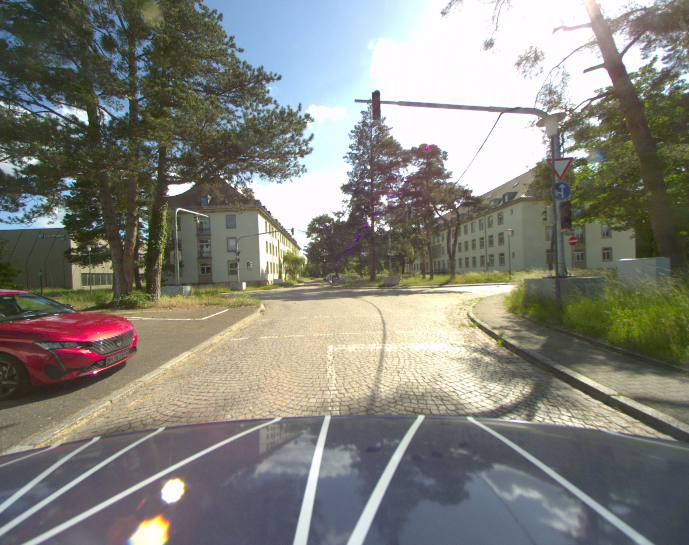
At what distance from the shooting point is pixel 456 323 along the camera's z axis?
9.16 meters

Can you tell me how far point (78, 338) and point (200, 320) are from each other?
22.2 ft

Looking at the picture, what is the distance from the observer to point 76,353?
12.3 feet

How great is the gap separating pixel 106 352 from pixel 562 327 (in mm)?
9196

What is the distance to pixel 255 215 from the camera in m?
41.2

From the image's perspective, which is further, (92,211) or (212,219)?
(212,219)

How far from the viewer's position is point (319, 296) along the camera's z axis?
2033cm

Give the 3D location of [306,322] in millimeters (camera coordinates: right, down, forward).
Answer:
(-1388, 1771, 9743)

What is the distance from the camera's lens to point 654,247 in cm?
1231

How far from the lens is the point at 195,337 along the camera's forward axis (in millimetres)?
7820

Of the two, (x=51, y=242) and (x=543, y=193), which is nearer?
(x=543, y=193)

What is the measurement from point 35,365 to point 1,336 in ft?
2.66

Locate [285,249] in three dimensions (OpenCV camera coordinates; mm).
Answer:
(-14283, -5315, 65253)

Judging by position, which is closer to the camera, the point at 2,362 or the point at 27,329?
the point at 2,362

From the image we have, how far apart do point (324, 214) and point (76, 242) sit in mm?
36873

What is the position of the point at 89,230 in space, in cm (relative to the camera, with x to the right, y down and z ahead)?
(-2961, -482, 3043)

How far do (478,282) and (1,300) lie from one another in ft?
105

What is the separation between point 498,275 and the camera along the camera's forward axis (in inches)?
1215

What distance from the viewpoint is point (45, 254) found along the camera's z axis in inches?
1545

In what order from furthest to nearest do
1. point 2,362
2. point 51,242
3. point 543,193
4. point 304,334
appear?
point 51,242
point 543,193
point 304,334
point 2,362

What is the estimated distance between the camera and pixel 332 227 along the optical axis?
51294mm

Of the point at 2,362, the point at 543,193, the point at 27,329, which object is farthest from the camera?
the point at 543,193

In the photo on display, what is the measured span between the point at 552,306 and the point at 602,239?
4949 cm
